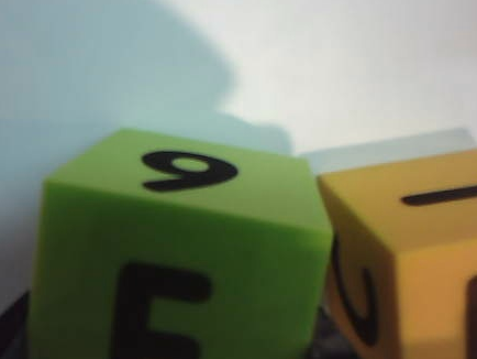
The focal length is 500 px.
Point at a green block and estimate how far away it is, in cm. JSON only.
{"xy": [181, 259], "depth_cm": 8.5}
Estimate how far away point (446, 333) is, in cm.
10.2
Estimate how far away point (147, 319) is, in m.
0.087
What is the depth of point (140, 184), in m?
0.092
